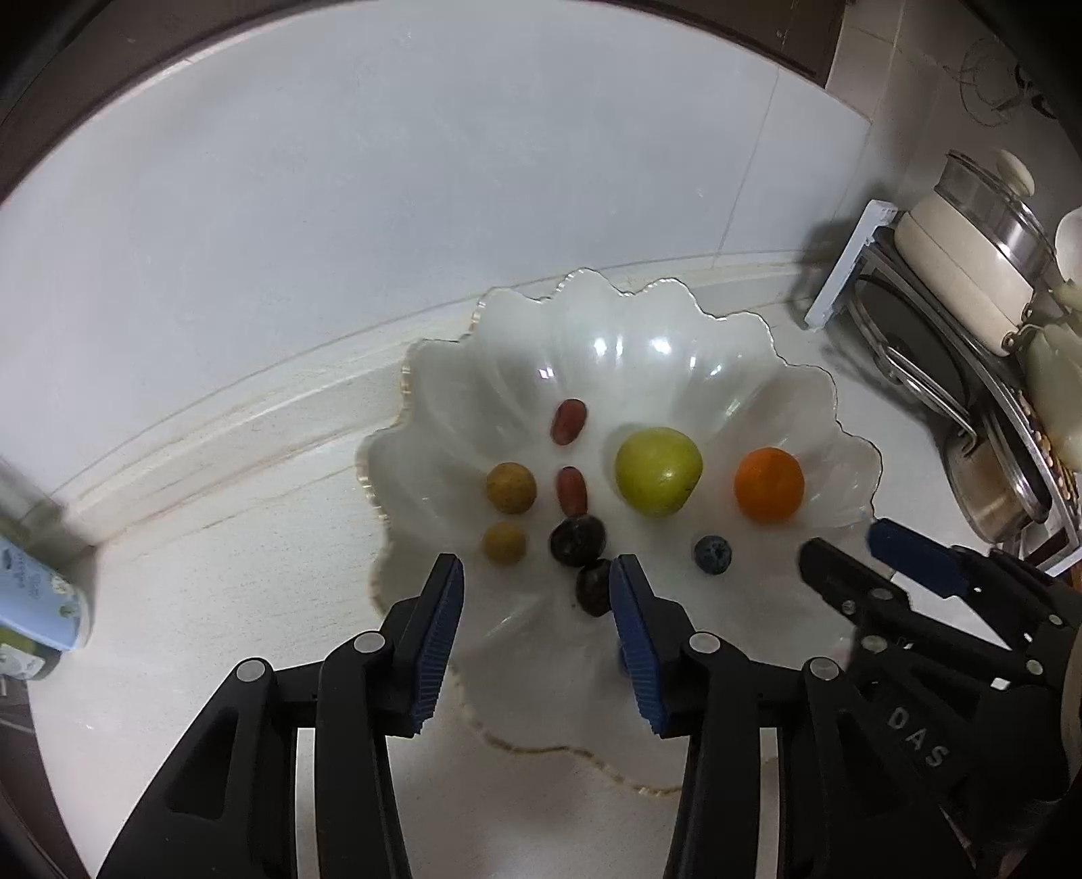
Query: Swinging the camera to the right, is the orange fruit at x=768, y=483 lost from view later or earlier than the middle of the current shot?
Result: later
Query: If the photo were rotated a quarter turn counterclockwise, would the orange fruit at x=768, y=483 end up nearer the top or bottom?
Result: top
